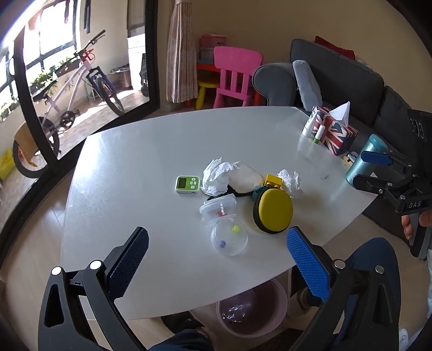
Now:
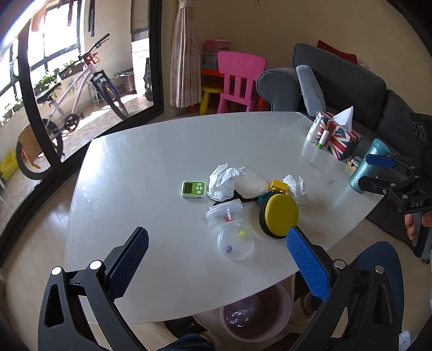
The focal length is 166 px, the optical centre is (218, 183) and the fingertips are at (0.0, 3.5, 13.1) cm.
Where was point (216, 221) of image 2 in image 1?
[209, 216]
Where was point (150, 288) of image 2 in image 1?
[147, 284]
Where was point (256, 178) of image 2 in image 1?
[250, 173]
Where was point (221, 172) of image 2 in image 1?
[215, 166]
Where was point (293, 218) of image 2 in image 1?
[288, 213]
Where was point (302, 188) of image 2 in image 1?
[297, 183]
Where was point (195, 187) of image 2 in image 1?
[189, 182]
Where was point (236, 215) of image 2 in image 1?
[229, 210]
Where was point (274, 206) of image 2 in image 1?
[268, 201]
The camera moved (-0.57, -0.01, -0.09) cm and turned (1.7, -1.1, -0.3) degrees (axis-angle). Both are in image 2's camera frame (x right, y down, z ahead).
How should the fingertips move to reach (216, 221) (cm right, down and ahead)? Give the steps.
In image 1: (209, 216)
Lens distortion: small
Corrected for the turn = (209, 216) rotated by (-1.7, 1.1, 0.3) degrees = (212, 221)
Parallax in x = 212 - 216 = -4 px, too small to triangulate
Depth by eye ≈ 28.6 cm
Right of the camera ≈ -0.4 cm
Down from the camera ≈ 6.7 cm
From the fingertips = (right, down, depth) - fingertips = (-0.4, 6.7, 28.6) - (0.0, 3.5, 13.1) = (-0.4, 3.2, 15.5) cm
Would the fingertips close on that exact spot? no
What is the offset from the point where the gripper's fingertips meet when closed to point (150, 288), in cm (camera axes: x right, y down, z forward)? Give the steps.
In image 1: (147, 284)
Lens distortion: too large to triangulate
Depth by eye ≈ 19.7 cm
Right of the camera ≈ -10.2 cm
Down from the camera ≈ 15.8 cm
From the fingertips = (right, down, depth) - fingertips = (-10.2, 15.8, 19.7) - (0.0, 3.5, 13.1) = (-10.2, 12.3, 6.6) cm
Would the fingertips close on that exact spot? no
